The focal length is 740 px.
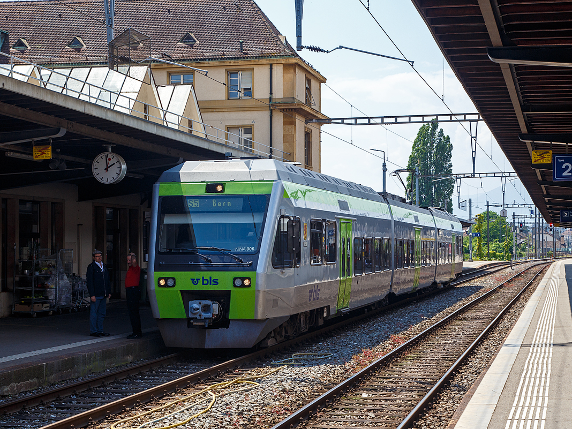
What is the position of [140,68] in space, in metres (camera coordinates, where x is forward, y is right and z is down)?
(28.78, -5.66, -5.69)

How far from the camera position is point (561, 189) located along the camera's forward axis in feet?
101

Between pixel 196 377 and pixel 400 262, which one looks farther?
pixel 400 262

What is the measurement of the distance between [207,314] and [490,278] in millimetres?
31401

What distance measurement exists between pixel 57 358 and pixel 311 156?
110 feet

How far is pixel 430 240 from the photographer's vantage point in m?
26.6

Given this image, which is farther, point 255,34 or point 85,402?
point 255,34

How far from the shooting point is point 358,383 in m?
10.1

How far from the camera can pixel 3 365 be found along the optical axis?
9820 millimetres

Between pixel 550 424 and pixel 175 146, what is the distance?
1107 cm

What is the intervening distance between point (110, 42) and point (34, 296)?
876cm

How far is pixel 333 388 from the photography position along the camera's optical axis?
938 cm

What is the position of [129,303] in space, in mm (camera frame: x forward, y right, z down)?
(12882, -2731, 1550)

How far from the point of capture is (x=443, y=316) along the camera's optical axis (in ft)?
64.4

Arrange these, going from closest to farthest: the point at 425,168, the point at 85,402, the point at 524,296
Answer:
the point at 85,402, the point at 524,296, the point at 425,168

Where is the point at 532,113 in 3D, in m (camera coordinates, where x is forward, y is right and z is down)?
(14.25, 4.79, -1.96)

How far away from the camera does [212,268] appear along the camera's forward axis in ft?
38.1

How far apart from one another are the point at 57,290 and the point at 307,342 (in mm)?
6599

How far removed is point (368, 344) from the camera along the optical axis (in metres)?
14.0

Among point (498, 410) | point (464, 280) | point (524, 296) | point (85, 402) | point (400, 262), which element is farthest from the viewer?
point (464, 280)

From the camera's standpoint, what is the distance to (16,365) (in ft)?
32.1

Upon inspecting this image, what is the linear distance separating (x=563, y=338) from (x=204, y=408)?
7.74 meters

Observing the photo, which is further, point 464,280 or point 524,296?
point 464,280
